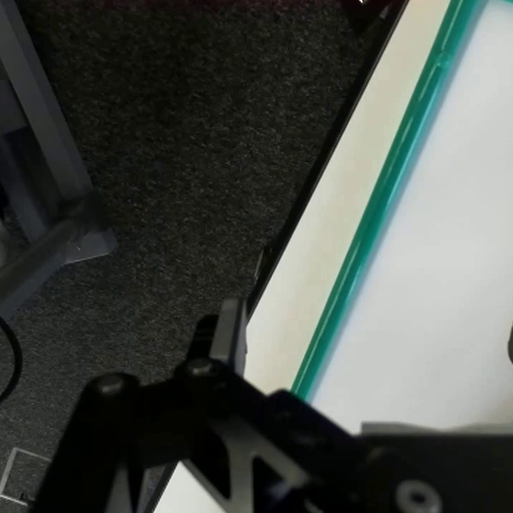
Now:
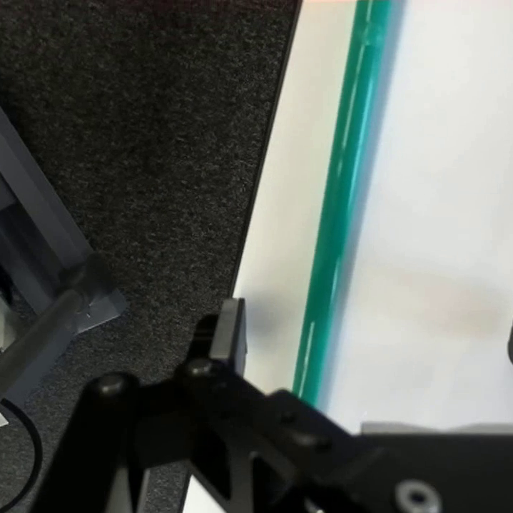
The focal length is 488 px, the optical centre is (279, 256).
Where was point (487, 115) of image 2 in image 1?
[508, 134]
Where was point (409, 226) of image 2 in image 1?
[435, 204]
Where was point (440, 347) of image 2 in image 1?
[436, 299]
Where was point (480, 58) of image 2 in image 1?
[512, 92]
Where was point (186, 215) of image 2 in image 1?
[189, 169]
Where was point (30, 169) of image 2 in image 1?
[46, 96]
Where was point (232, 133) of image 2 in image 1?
[247, 100]
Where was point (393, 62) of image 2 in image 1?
[451, 82]
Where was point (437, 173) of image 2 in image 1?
[464, 168]
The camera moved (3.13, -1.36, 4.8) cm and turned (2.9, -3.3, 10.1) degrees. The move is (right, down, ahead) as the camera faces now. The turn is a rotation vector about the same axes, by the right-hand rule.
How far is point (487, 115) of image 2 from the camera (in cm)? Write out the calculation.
Match in image 1: (508, 134)
Lens distortion: small
Corrected for the turn = (508, 134) rotated by (-2.9, 3.3, -10.1) degrees = (516, 116)
Parallax in x = 516 - 487 = 29 px
Pixels from centre = 516 - 279 = 237 px
Depth = (focal length * move right - pixels from centre * move ahead) / parallax = (488 * 3.13 - 237 * 4.8) / 29 = (1527.44 - 1137.6) / 29 = 389.84 / 29 = 13.4 cm
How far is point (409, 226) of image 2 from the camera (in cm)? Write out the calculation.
Match in image 1: (435, 204)
Lens distortion: small
Corrected for the turn = (435, 204) rotated by (-2.9, 3.3, -10.1) degrees = (456, 199)
Parallax in x = 456 - 409 = 47 px
Pixels from centre = 456 - 279 = 177 px
Depth = (focal length * move right - pixels from centre * move ahead) / parallax = (488 * 3.13 - 177 * 4.8) / 47 = (1527.44 - 849.6) / 47 = 677.84 / 47 = 14.4 cm
